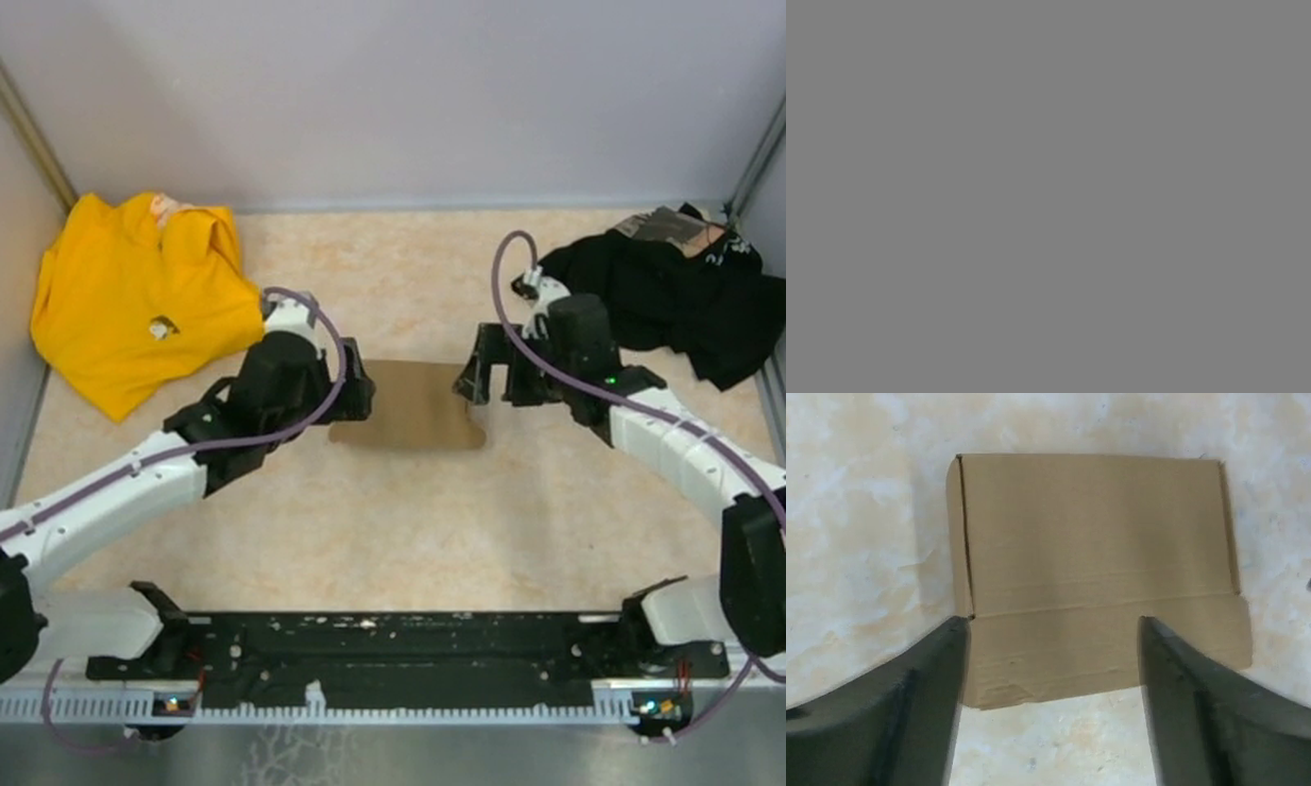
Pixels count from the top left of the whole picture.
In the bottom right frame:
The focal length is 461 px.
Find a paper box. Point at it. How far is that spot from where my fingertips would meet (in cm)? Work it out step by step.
Where the fingertips would meet: pixel (1051, 629), depth ≈ 14.9 cm
Paper box: pixel (1093, 570), depth ≈ 27.2 cm
Ahead = object depth − fingertip depth = 27.2 − 14.9 = 12.3 cm
Right of the fingertips ≈ 2.5 cm
Down from the fingertips ≈ -1.8 cm
Total distance = √(ahead² + right² + down²) = √(12.3² + 2.5² + (-1.8)²) = 12.7 cm
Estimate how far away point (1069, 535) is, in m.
0.27
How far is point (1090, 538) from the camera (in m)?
0.27
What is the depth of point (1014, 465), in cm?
26.7
